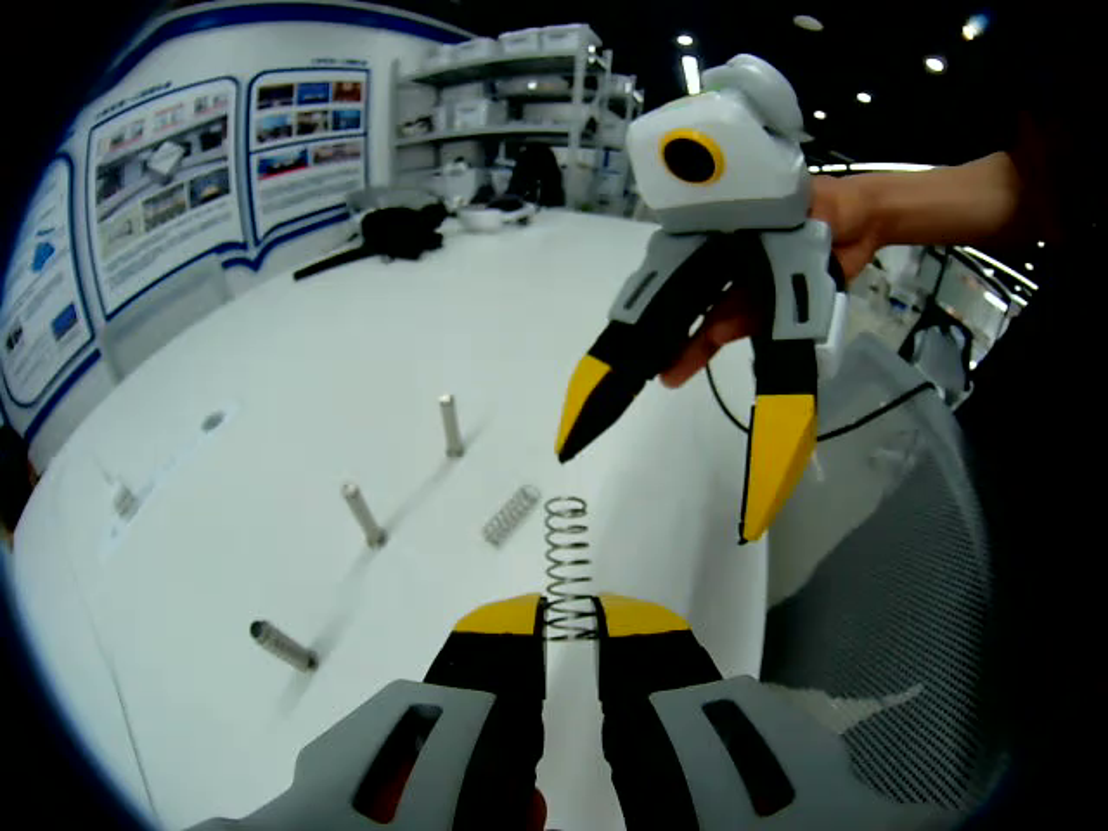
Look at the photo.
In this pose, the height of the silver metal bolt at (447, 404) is fifty-three millimetres.
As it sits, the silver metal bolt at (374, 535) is fifty-eight millimetres tall.
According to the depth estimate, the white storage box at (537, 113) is two thousand eight hundred forty-one millimetres from the camera.
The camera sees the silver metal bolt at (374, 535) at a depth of two hundred twenty-one millimetres.
